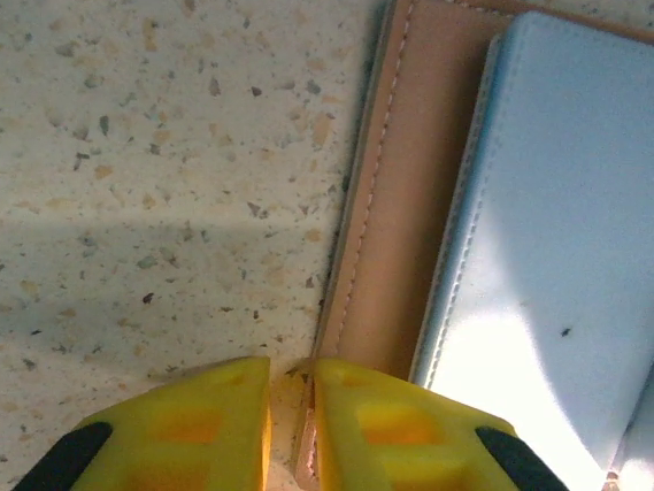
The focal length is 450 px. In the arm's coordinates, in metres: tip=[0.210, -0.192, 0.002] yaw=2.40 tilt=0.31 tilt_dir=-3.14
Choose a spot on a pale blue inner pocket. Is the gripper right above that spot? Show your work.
Pale blue inner pocket: pixel (561, 227)
Going straight down, the gripper lands at: (292, 378)
Gap right in the image ≈ 0.046 m
Gap up in the image ≈ 0.034 m
Image right, in the arm's axes = (cos(yaw), sin(yaw)) = (cos(2.40), sin(2.40)) = (-0.737, 0.675)
Image up, in the arm's axes = (-sin(yaw), cos(yaw)) = (-0.675, -0.737)
Move = gap right × image right + gap up × image up = 0.046 × (-0.737, 0.675) + 0.034 × (-0.675, -0.737) = (-0.057, 0.006) m
Target = tip + move = (0.210, -0.192) + (-0.057, 0.006) = (0.153, -0.186) m
Length of the move = √((-0.057)² + 0.006²) = 0.057 m
Lined up (within 0.02 m)? 0.057 ≥ 0.02, so no
